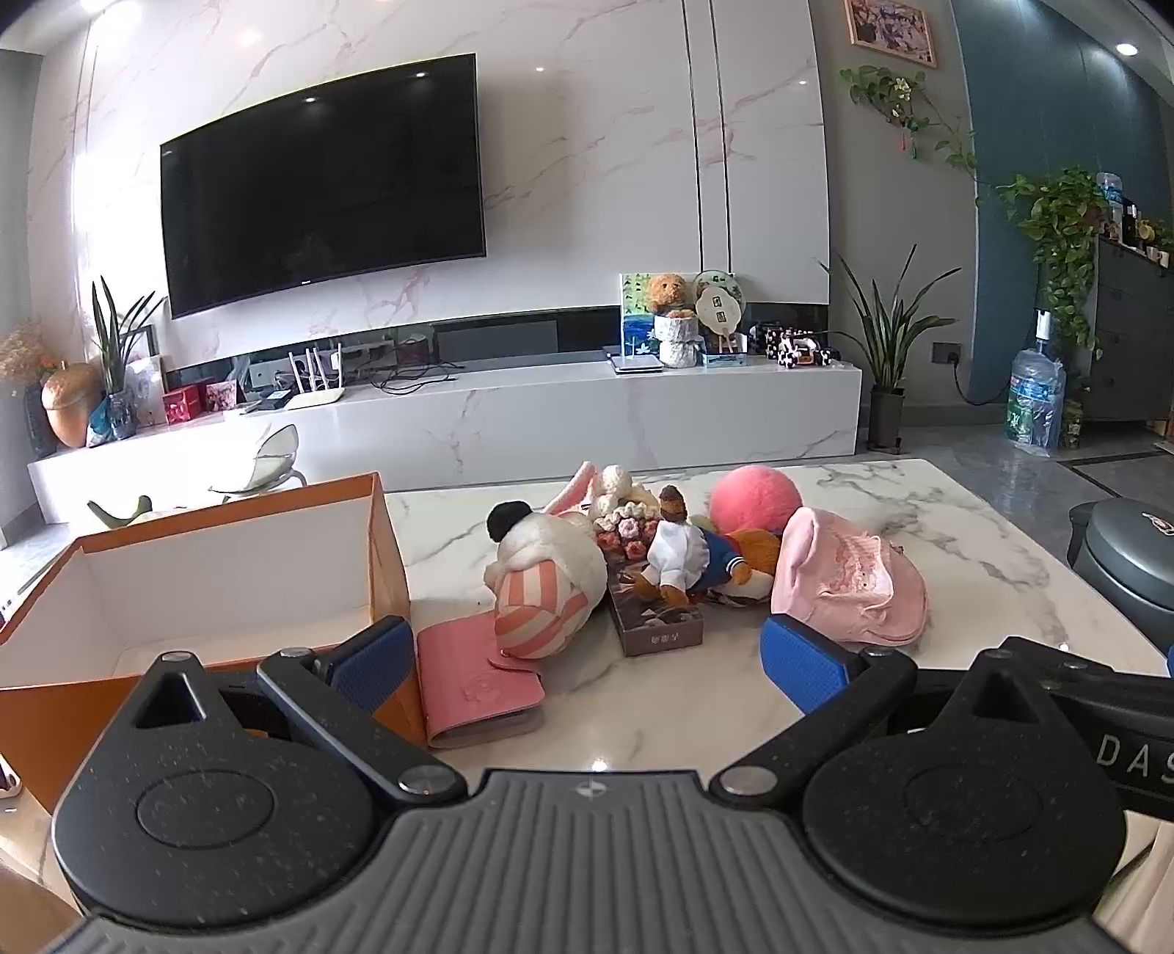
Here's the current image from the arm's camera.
how wide the striped plush is?
0.060 m.

Who's farther from the camera here, the striped plush or the orange box @ [250, 577]?
The orange box.

